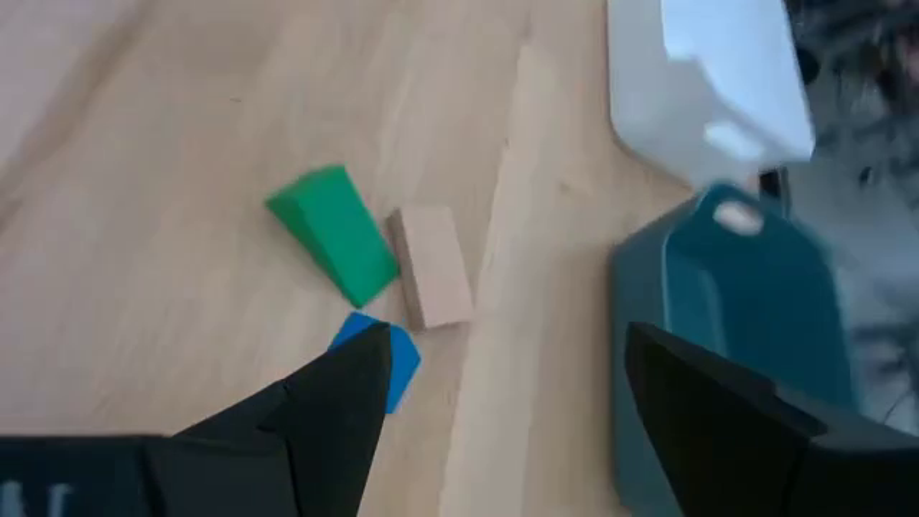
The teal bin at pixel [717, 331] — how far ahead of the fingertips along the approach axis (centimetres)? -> Approximately 21.1 centimetres.
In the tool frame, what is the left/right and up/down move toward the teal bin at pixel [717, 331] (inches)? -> 7.1 inches to the right, 4.6 inches down.
